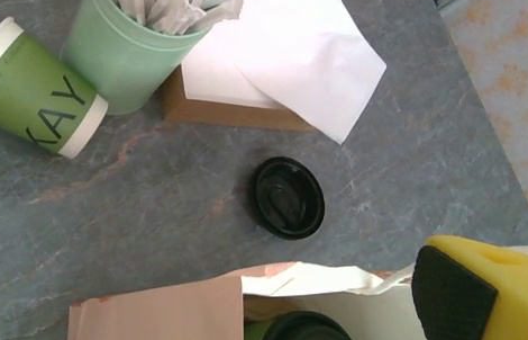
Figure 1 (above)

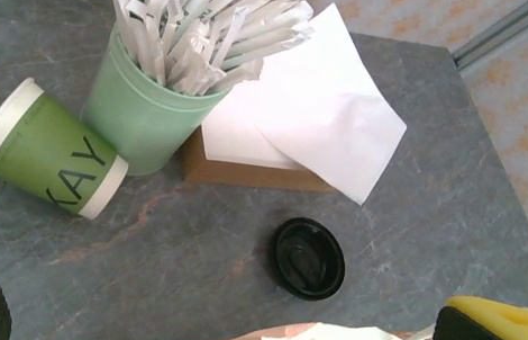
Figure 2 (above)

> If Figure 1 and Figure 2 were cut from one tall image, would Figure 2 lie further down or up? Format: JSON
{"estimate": "up"}
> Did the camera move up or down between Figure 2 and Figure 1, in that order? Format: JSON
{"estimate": "down"}
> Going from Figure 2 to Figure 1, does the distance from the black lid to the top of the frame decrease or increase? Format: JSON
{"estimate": "decrease"}
